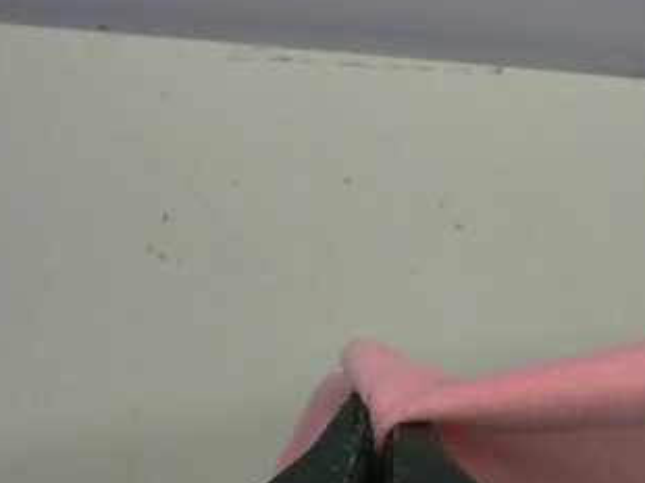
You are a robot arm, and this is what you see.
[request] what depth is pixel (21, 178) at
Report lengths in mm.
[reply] 674 millimetres.
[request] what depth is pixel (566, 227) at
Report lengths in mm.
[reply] 753 millimetres.
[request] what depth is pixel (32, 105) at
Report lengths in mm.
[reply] 715 millimetres.
